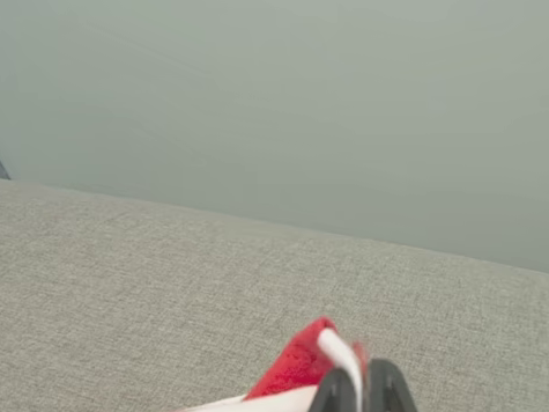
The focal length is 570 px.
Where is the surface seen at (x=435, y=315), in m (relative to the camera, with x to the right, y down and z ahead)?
(0.060, 0.040, 0.207)

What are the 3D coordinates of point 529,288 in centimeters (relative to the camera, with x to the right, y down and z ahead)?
(10.2, 3.2, 21.7)

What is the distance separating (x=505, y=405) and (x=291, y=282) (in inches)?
3.93

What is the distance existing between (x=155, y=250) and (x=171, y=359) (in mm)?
72

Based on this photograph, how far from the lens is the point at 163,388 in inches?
7.51

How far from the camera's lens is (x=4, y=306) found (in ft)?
0.789

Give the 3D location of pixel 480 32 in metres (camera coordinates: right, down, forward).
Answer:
(0.129, -0.107, 0.373)

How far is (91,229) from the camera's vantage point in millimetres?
285

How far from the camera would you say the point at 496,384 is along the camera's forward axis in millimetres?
175

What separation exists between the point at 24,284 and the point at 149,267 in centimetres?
5.1

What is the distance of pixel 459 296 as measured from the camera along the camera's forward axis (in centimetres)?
21.6

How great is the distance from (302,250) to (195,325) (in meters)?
0.062

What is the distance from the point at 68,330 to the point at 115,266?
1.61 inches

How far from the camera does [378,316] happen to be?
0.210m

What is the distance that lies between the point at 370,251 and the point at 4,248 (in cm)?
16.6

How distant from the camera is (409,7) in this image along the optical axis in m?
0.385

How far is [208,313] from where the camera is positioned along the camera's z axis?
8.73 inches

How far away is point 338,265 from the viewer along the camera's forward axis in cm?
24.2
